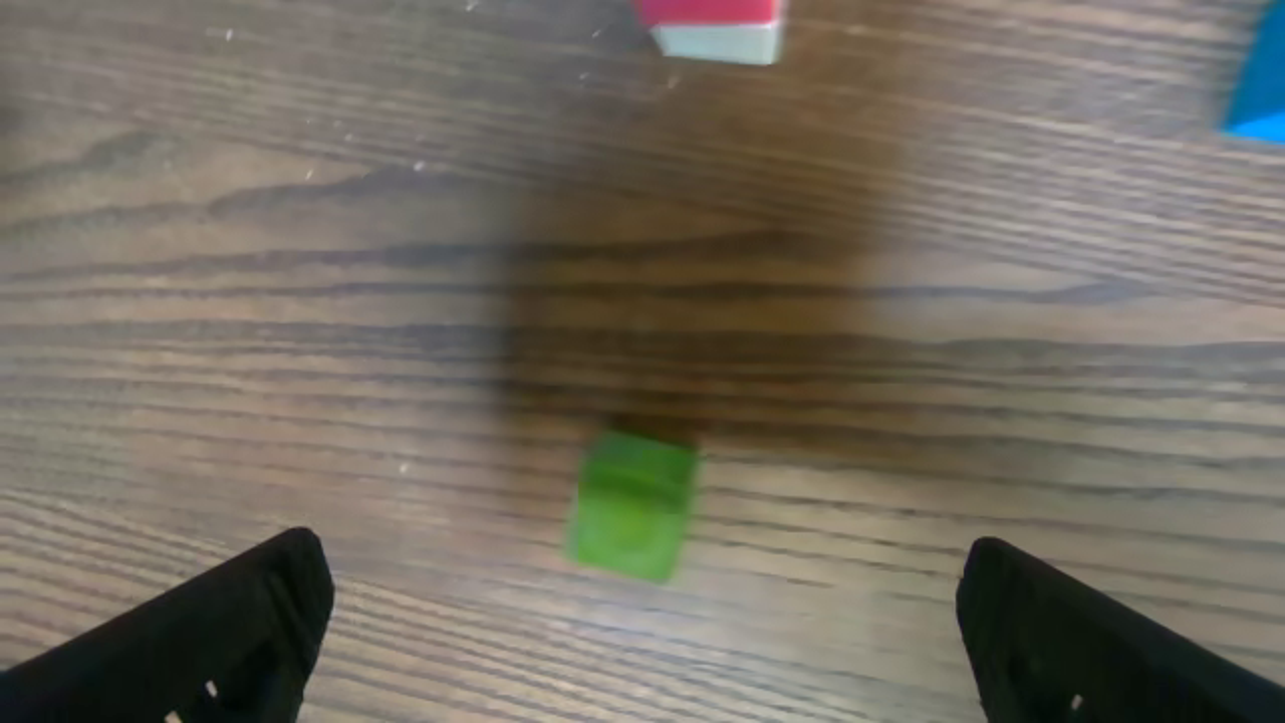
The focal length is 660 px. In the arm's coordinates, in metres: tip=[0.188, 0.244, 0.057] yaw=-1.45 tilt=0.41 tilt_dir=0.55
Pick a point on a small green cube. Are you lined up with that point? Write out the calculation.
Small green cube: pixel (633, 501)
Where the gripper would land: (688, 465)
Gap right in the picture: about -0.012 m
Gap up in the picture: about -0.007 m
Picture right, in the arm's axes = (cos(yaw), sin(yaw)) = (cos(-1.45), sin(-1.45)) = (0.121, -0.993)
Picture up, in the arm's axes = (-sin(yaw), cos(yaw)) = (0.993, 0.121)
Move = gap right * picture right + gap up * picture up = -0.012 * (0.121, -0.993) + (-0.007) * (0.993, 0.121) = (-0.008, 0.011) m
Target = tip + move = (0.188, 0.244) + (-0.008, 0.011) = (0.180, 0.255) m
Length of the move = sqrt((-0.008)^2 + 0.011^2) = 0.014 m
Lined up (within 0.02 m)? 0.014 < 0.02, so yes
